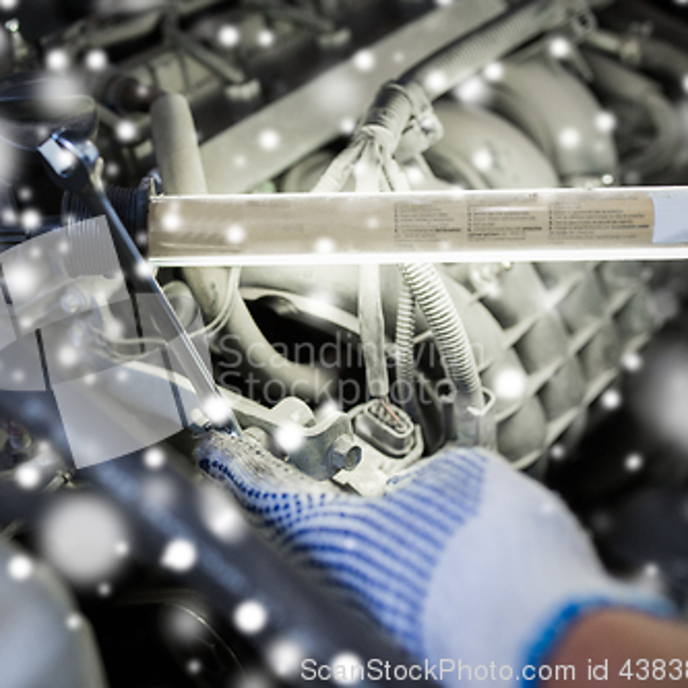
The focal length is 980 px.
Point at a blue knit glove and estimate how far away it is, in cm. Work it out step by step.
Position in the image: (439, 556)
Opposite edges: (199, 457), (666, 610)
Size in the image = √((666 - 199)² + (610 - 457)²) = 491 px
Physical size ≈ 18.0 cm
Distance = focal length · physical size / size in the image = 980 · 18.0 / 491 = 35.9 cm
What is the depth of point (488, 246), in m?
0.444
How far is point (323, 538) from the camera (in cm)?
38.2
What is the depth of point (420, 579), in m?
0.350
